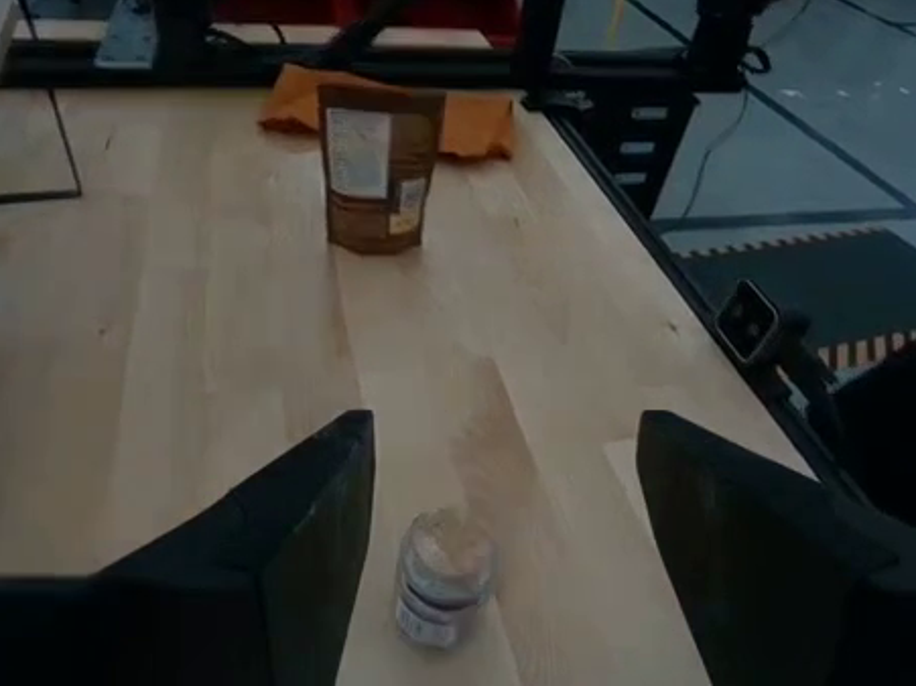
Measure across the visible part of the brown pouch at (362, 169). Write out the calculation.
True size ≈ 7.2 cm
Edge pixels: (323, 169), (431, 169)
Size in pixels = 431 − 323 = 108 px
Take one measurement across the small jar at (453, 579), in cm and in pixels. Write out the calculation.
True size ≈ 3.6 cm
Edge pixels: (399, 573), (490, 584)
Size in pixels = √((490 − 399)² + (584 − 573)²) = 92 px
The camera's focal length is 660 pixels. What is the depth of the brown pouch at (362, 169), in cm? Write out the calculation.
Depth = focal length × true size ÷ size in pixels = 660 × 7.2 ÷ 108 = 44.0 cm
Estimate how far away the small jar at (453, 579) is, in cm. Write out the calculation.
Depth = focal length × true size ÷ size in pixels = 660 × 3.6 ÷ 92 = 25.8 cm
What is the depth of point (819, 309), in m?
1.78
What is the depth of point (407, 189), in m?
0.45
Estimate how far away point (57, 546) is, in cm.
29.6
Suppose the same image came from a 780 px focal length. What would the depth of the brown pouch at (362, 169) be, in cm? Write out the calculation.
Depth = focal length × true size ÷ size in pixels = 780 × 7.2 ÷ 108 = 52.0 cm
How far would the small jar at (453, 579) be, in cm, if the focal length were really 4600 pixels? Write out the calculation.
Depth = focal length × true size ÷ size in pixels = 4600 × 3.6 ÷ 92 = 180.0 cm
